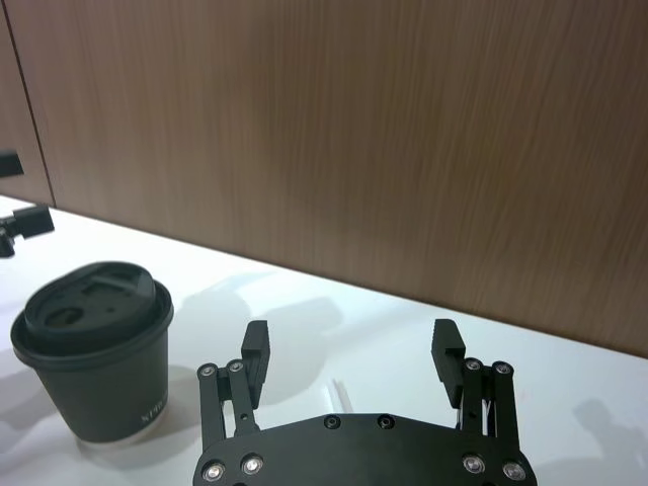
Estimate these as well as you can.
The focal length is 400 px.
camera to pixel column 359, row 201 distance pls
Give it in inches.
17.0 in
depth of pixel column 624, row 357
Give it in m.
0.384 m
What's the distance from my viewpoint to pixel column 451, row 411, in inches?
12.5 in
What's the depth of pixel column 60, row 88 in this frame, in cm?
52.5 cm
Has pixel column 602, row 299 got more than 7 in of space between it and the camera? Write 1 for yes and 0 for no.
1
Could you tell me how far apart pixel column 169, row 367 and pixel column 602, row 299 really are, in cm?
40.6 cm
